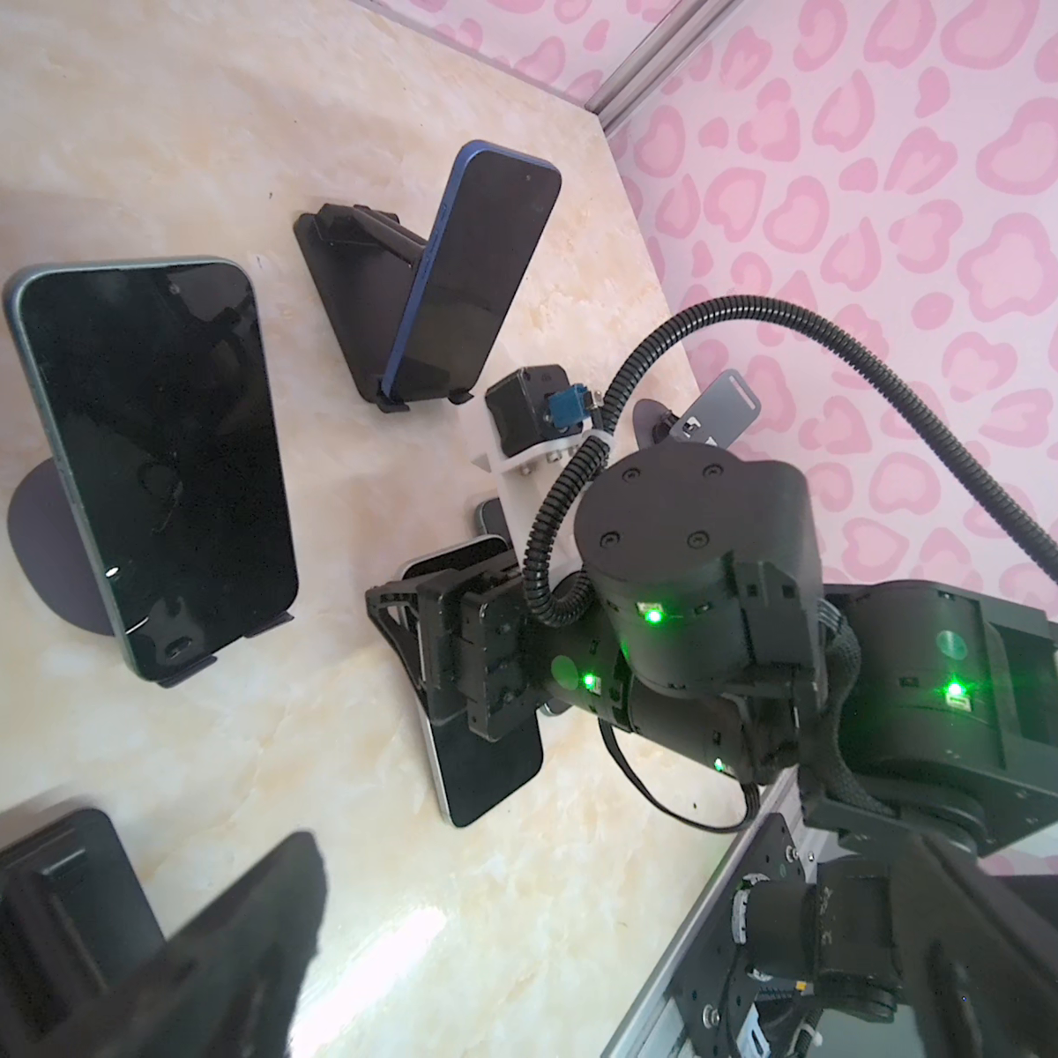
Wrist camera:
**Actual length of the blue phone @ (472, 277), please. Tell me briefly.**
14.4 cm end to end.

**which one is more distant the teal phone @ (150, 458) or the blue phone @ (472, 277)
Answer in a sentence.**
I'd go with the blue phone.

